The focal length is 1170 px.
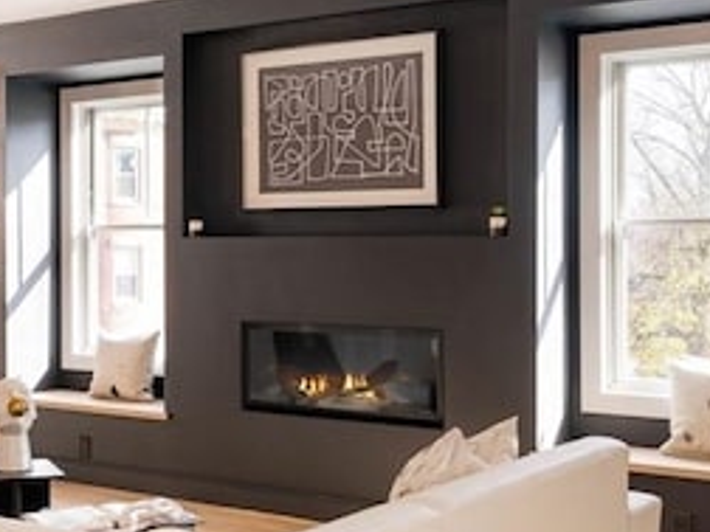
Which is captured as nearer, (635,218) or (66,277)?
(635,218)

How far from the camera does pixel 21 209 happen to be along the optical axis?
6.94m

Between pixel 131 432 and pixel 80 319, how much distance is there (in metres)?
1.05

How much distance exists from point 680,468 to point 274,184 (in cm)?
242

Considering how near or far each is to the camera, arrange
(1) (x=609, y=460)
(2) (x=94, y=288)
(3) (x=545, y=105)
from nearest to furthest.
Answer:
(1) (x=609, y=460) → (3) (x=545, y=105) → (2) (x=94, y=288)

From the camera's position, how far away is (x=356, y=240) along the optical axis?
5774mm

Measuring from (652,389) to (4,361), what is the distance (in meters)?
3.67

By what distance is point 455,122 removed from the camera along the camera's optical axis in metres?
5.79

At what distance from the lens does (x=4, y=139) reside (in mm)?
6866

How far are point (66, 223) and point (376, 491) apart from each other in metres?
2.72

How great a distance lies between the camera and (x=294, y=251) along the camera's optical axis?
593 cm

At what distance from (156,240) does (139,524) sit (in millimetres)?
3210

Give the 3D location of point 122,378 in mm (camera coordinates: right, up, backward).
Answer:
(-1343, -652, -6654)

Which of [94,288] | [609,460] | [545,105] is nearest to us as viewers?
[609,460]

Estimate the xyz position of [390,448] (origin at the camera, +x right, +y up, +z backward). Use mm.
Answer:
(158, -881, -5714)

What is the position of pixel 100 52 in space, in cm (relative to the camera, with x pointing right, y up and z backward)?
(-145, 122, -653)

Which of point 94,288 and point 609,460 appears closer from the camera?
point 609,460

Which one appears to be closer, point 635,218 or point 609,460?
point 609,460

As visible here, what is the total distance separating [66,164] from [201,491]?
2.32 metres

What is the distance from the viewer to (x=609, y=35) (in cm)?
568

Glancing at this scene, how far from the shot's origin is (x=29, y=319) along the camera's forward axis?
22.9ft

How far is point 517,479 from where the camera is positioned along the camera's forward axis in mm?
3056

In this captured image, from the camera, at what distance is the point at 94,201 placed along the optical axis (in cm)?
717
